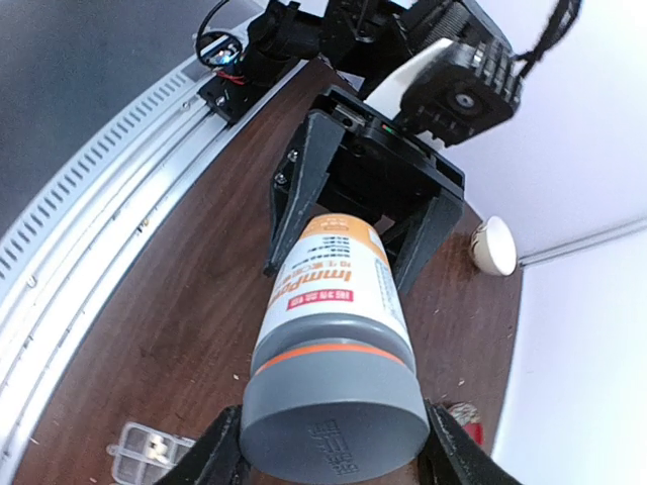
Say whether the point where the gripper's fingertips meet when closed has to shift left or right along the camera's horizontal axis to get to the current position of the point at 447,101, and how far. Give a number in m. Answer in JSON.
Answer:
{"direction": "right", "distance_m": 0.046}

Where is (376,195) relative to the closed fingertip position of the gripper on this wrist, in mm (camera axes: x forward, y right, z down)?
(108, 27, -81)

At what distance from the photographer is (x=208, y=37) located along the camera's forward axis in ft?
1.43

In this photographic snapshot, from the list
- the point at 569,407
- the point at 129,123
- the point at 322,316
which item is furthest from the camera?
the point at 569,407

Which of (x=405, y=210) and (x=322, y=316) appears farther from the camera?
(x=405, y=210)

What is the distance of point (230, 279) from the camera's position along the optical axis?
36.8cm

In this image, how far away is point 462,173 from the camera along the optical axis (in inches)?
7.56

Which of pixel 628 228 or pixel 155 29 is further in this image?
pixel 628 228

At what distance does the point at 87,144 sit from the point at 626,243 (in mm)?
1010

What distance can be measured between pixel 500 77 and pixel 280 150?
0.38 m

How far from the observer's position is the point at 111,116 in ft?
1.07

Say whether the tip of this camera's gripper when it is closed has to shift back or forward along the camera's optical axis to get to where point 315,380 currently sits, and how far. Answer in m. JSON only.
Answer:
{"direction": "back", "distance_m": 0.021}

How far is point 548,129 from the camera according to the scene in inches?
21.49

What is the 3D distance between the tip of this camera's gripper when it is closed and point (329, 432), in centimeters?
2.3

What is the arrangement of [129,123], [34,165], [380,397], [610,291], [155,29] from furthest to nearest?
[610,291]
[155,29]
[129,123]
[34,165]
[380,397]

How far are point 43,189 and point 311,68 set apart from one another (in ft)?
1.48

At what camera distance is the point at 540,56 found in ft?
0.36

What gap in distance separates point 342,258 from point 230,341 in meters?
0.28

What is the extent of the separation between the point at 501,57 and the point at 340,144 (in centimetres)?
9.4

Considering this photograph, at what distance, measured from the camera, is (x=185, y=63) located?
40.0 centimetres

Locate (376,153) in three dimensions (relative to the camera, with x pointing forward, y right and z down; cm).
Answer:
(17.1, 2.5, -4.5)

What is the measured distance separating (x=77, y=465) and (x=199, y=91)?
45.3cm

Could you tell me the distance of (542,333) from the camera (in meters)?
0.66

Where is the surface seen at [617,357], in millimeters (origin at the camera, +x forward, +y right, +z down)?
(480, 568, 230)

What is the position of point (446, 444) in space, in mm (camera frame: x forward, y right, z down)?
(69, 28, 49)

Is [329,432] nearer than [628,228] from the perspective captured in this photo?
Yes

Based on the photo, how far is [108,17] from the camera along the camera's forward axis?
343 millimetres
